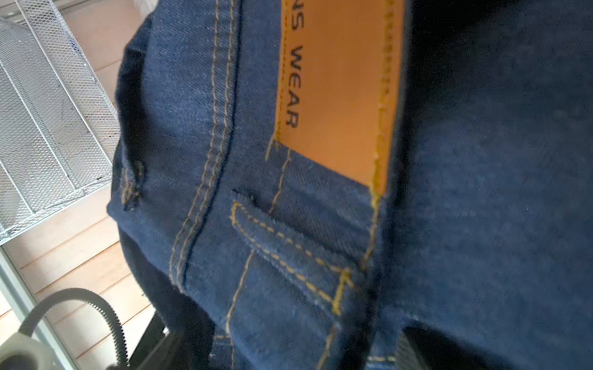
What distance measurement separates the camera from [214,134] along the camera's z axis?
0.14 metres

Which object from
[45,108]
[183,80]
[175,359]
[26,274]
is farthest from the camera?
[26,274]

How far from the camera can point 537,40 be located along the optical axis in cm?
6.2

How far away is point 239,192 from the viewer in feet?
0.43

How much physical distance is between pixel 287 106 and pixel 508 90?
2.33 inches

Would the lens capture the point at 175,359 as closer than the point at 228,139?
Yes

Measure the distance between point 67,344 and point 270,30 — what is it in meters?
0.74

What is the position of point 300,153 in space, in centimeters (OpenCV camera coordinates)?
(0.1, -1.0, 10.7)

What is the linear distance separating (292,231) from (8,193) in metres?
0.64

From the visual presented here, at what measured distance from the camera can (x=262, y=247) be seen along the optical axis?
115 millimetres

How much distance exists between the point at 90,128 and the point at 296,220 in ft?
1.92

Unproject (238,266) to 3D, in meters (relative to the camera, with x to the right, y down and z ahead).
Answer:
(-0.021, 0.027, 0.122)

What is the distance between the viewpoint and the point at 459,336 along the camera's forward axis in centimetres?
7.8

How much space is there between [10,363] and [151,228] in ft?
0.45

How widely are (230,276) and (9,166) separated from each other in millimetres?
605

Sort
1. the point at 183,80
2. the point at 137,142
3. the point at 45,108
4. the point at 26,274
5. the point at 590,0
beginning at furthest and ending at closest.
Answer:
the point at 26,274, the point at 45,108, the point at 137,142, the point at 183,80, the point at 590,0

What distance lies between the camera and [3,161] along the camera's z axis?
0.53 m

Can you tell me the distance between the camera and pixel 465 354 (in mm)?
79

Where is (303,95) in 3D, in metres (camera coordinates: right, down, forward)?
(0.002, -0.025, 0.097)

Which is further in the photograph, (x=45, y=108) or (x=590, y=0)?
(x=45, y=108)

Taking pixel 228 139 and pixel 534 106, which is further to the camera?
pixel 228 139

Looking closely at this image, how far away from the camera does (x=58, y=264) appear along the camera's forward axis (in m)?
0.63

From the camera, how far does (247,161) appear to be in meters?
0.13
